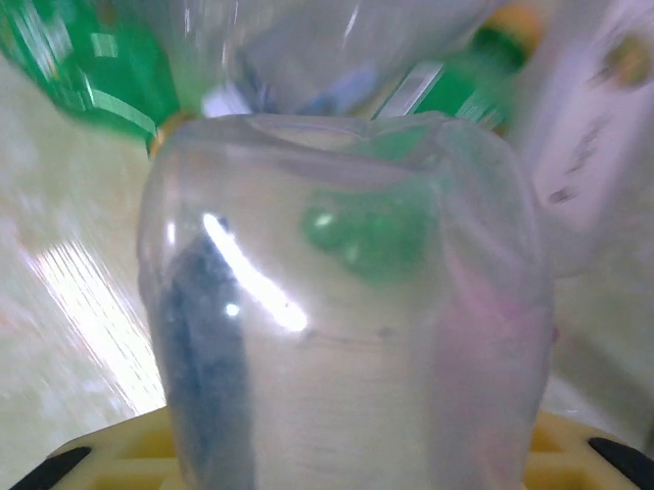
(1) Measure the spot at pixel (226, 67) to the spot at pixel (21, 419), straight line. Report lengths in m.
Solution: 0.234
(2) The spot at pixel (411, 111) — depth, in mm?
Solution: 180
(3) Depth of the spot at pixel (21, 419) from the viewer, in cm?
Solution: 22.4
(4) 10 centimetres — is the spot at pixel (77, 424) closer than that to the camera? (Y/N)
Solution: N
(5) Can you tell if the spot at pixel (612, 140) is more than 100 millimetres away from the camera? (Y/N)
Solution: Y
